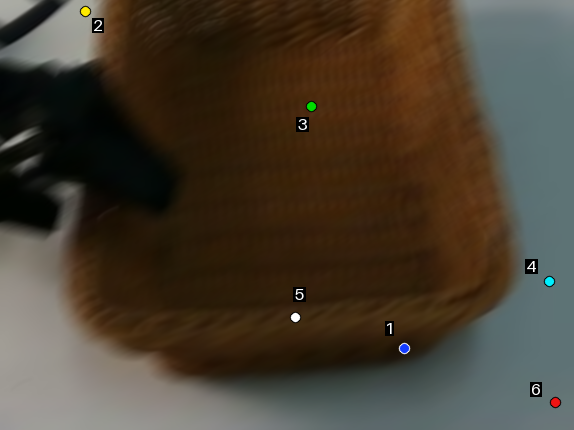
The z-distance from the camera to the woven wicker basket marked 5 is 0.401 m.
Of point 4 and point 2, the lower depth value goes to point 4.
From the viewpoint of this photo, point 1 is 0.450 m away.
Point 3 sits 0.583 m from the camera.
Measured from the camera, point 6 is 0.441 m away.
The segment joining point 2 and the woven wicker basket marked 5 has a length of 0.356 m.
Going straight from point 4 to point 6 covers 0.070 m.
